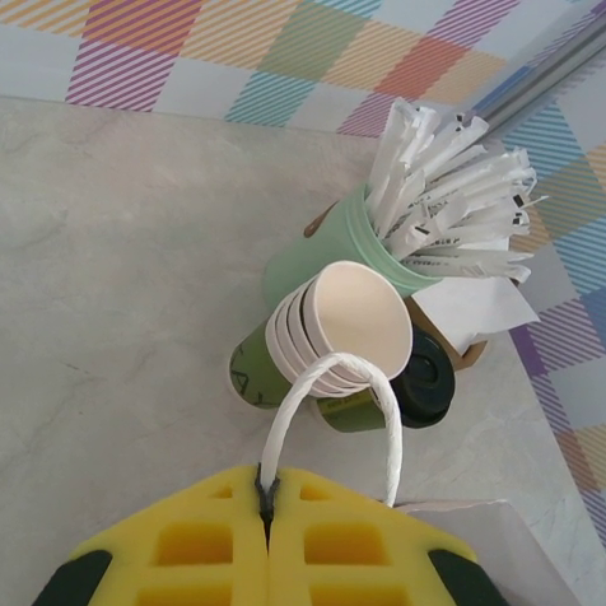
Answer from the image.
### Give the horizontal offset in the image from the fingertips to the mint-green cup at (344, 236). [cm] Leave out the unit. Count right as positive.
6.4

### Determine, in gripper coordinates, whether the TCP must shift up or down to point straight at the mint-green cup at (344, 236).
down

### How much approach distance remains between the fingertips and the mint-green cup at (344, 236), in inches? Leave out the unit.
12.7

